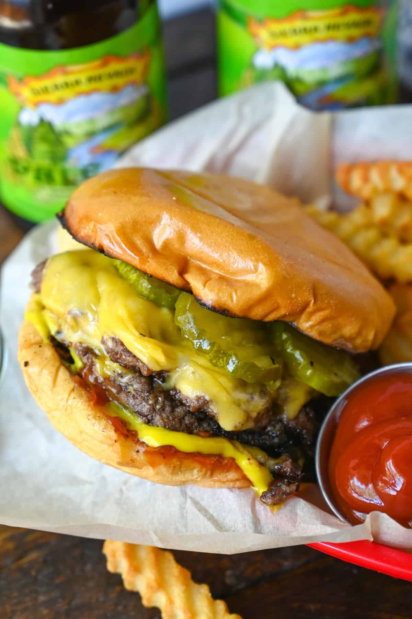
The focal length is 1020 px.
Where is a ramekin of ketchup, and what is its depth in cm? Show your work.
Position in the image: (370, 447)
Endpoints: (357, 523), (381, 368)
Span in the image = sqrt((381 - 357)^2 + (523 - 368)^2) = 157 px
Physical span: about 4.9 cm
Depth = focal length * physical span / span in the image = 1020 * 4.9 / 157 = 31.8 cm
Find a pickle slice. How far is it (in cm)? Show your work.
Position in the image: (228, 341)
Endpoints: (176, 306), (280, 377)
Span in the image = sqrt((280 - 176)^2 + (377 - 306)^2) = 126 px
Physical span: about 3.9 cm
Depth = focal length * physical span / span in the image = 1020 * 3.9 / 126 = 31.6 cm
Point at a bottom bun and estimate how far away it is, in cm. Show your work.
Position in the image: (103, 431)
Endpoints: (18, 354), (247, 486)
Span in the image = sqrt((247 - 18)^2 + (486 - 354)^2) = 264 px
Physical span: about 8.3 cm
Depth = focal length * physical span / span in the image = 1020 * 8.3 / 264 = 32.1 cm
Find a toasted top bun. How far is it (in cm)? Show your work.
Position in the image: (233, 249)
Endpoints: (77, 190), (392, 314)
Span in the image = sqrt((392 - 77)^2 + (314 - 190)^2) = 339 px
Physical span: about 10.5 cm
Depth = focal length * physical span / span in the image = 1020 * 10.5 / 339 = 31.6 cm
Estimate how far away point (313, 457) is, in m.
0.345
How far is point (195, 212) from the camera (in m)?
0.311
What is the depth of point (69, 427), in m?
0.324
